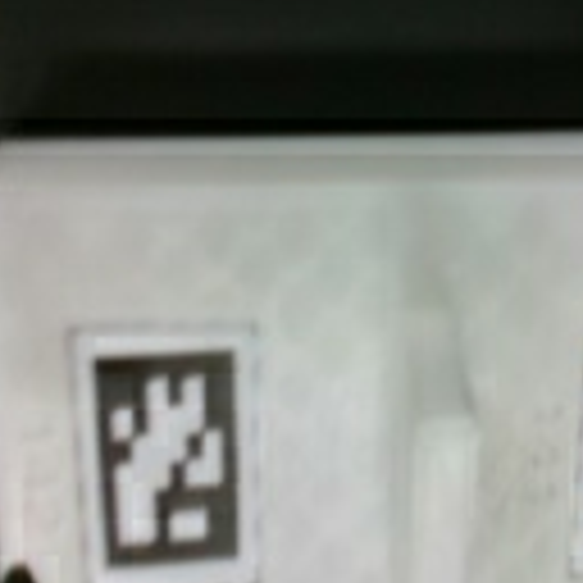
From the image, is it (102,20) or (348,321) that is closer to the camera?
(348,321)

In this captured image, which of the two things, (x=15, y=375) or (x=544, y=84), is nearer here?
(x=15, y=375)

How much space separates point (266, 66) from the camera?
110 mm

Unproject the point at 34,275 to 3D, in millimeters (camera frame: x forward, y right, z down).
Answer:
(84, -29, -1)

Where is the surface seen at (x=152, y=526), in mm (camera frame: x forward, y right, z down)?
(91, -17, 16)

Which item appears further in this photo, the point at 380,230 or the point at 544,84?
the point at 544,84

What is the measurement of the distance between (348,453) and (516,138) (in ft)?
0.134

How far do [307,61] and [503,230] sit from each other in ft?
0.108

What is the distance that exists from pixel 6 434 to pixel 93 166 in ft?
0.071

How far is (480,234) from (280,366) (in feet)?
0.108

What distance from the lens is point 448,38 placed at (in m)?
0.108

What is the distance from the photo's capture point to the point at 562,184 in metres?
0.099

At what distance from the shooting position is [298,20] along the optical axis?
108mm

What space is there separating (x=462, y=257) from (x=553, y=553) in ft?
0.110

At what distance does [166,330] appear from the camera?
0.313ft

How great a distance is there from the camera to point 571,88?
0.358 feet

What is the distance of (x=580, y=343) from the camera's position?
0.104 metres

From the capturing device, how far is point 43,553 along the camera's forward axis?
9.1cm

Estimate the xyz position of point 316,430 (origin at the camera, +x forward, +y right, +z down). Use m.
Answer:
(0.087, 0.003, 0.009)

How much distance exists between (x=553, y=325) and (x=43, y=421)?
0.229 ft

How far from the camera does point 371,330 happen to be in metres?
0.085
